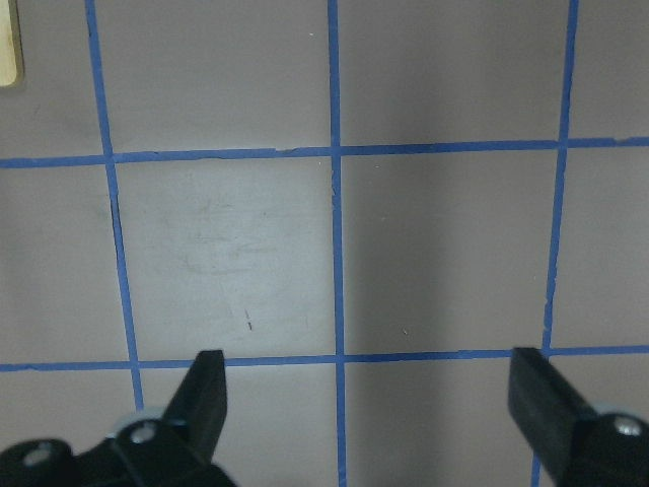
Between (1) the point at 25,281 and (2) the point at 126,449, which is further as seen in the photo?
(1) the point at 25,281

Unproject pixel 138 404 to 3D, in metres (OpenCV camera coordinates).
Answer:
(-0.230, 0.192, 0.560)

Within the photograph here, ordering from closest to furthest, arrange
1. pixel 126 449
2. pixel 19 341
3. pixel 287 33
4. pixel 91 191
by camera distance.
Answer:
pixel 126 449 → pixel 287 33 → pixel 91 191 → pixel 19 341

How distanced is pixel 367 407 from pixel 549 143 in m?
0.358

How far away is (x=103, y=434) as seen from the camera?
56.8 centimetres

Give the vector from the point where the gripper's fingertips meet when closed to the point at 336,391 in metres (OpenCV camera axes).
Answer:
(-0.008, 0.137, 0.399)

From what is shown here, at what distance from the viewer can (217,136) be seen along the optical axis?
491mm

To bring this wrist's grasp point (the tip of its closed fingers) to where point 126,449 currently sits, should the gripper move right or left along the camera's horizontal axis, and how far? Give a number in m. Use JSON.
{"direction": "left", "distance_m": 0.052}

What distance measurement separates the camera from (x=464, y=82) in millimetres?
481

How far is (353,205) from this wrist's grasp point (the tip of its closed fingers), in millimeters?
358

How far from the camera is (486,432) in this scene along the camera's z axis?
22.54 inches

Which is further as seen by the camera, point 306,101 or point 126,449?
point 306,101

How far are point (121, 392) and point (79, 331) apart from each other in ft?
0.283

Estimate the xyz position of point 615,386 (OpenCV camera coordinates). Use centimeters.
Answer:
(33.4, 17.1, 56.0)

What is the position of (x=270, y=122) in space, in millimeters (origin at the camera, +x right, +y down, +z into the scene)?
(-64, -123, 488)

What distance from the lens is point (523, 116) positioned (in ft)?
1.603

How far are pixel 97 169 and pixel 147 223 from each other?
0.244ft

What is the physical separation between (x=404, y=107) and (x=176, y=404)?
42.8 centimetres

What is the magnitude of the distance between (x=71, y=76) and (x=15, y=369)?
0.340 m

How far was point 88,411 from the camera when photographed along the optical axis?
1.840 feet

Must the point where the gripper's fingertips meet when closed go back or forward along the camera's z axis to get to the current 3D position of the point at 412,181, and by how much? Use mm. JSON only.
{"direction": "forward", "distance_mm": 344}

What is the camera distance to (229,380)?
55.4 centimetres

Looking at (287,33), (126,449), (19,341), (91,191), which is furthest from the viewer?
(19,341)

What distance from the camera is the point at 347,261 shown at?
523 mm

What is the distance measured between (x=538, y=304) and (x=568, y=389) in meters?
0.456

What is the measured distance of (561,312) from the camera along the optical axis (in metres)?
0.538

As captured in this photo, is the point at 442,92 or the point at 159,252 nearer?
the point at 442,92
